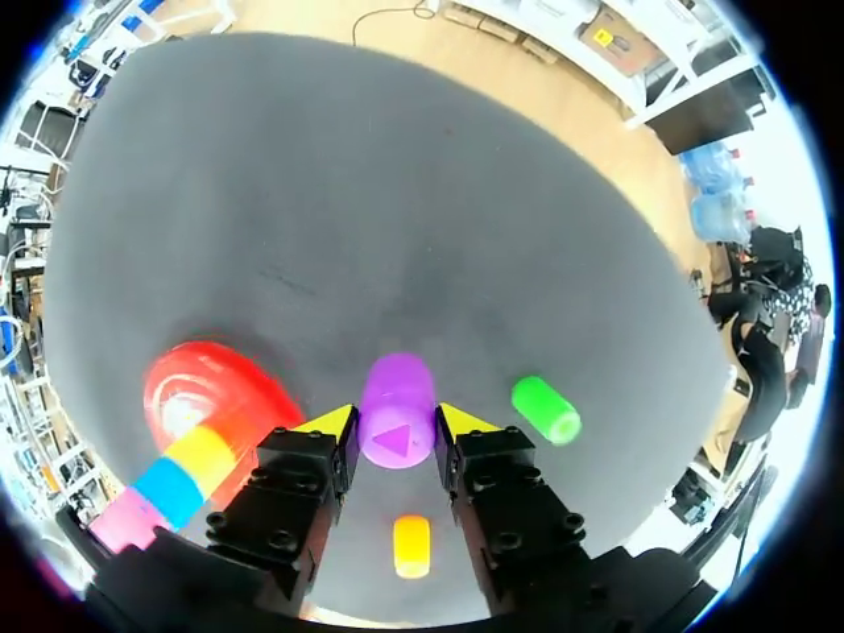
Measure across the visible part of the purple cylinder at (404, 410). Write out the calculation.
Real size ~ 2.8 cm
Opposite edges: (360, 410), (433, 410)
Size in the image = 433 - 360 = 73 px
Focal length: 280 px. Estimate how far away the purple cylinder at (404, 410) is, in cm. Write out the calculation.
Distance = focal length * real size / size in the image = 280 * 2.8 / 73 = 10.7 cm
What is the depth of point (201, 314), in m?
0.174
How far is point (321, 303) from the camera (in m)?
0.174
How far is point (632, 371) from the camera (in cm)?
18.6
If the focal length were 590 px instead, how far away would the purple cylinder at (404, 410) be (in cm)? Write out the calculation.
Distance = focal length * real size / size in the image = 590 * 2.8 / 73 = 22.6 cm
